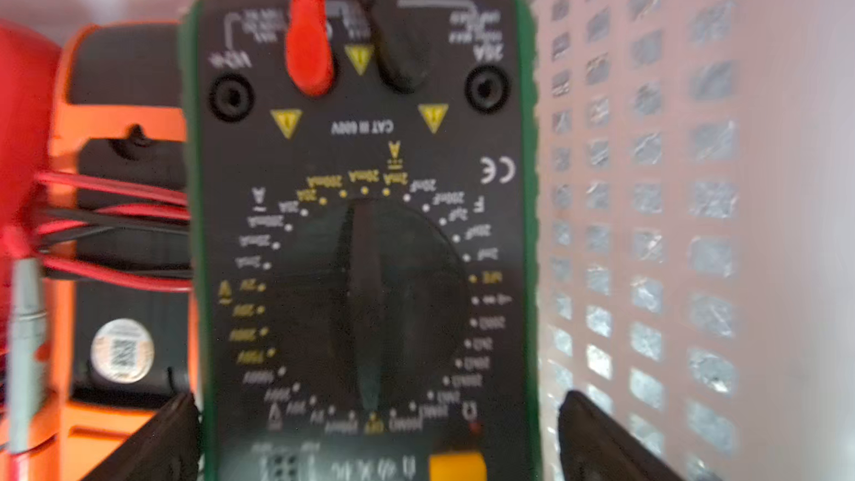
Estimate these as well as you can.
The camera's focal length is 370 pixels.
If the orange-cased multimeter near <122, 332> shifted slightly left in the frame, would the horizontal distance between the orange-cased multimeter near <122, 332> and the green multimeter near <363, 195> shrink?
Answer: no
In which direction, leftward or rightward from the camera, would a sideways sweep of the green multimeter near <363, 195> bring it into contact with the orange-cased multimeter near <122, 332>?
Answer: leftward
If this photo were flipped upside down, would the orange-cased multimeter near <122, 332> appear below the green multimeter near <363, 195>?
Answer: no
First claim: the green multimeter near <363, 195> is nearer the camera than the orange-cased multimeter near <122, 332>. Second claim: the orange-cased multimeter near <122, 332> is nearer the camera than the green multimeter near <363, 195>. Which is false, the second claim or the first claim?
Answer: the second claim
